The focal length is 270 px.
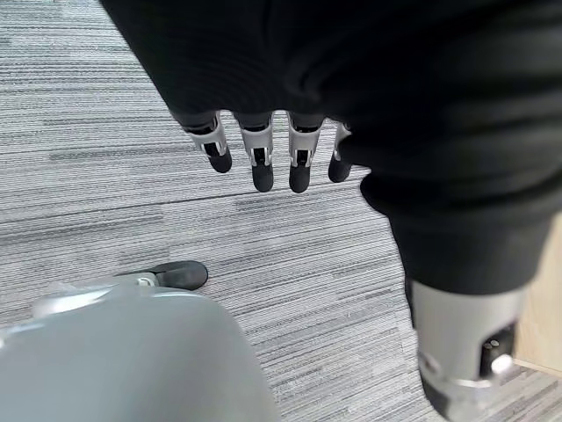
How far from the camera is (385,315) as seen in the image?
25.52 inches

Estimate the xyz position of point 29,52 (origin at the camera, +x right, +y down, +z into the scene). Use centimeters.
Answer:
(-45.9, -31.4, 48.1)

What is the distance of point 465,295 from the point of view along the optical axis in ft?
0.240

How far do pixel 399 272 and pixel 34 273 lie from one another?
72.9 centimetres

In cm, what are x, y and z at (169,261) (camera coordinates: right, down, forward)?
(-22.7, 6.5, 53.2)

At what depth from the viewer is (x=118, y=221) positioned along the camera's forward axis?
506 millimetres

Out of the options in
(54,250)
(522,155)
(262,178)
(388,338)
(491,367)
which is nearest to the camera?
(522,155)

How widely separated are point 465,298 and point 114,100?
0.634 metres

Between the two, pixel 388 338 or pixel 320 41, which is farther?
pixel 388 338

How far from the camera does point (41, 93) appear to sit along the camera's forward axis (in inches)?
19.03

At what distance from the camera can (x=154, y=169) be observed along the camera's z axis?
20.92 inches

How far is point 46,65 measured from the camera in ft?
1.604

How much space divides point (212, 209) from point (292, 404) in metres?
0.428

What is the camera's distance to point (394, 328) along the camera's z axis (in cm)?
65.7

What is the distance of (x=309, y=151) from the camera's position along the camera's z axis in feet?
0.518

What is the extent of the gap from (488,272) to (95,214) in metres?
0.581

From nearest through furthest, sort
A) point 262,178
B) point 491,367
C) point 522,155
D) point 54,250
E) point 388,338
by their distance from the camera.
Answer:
1. point 522,155
2. point 491,367
3. point 262,178
4. point 54,250
5. point 388,338

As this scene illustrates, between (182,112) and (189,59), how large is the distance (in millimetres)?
24

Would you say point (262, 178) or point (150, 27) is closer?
point (150, 27)

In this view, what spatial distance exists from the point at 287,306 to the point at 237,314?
0.103 meters

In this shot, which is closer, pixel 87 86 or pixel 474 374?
pixel 474 374

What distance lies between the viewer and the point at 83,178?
49.3 centimetres

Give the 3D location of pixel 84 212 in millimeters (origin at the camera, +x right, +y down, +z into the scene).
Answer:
(-359, -28, 490)
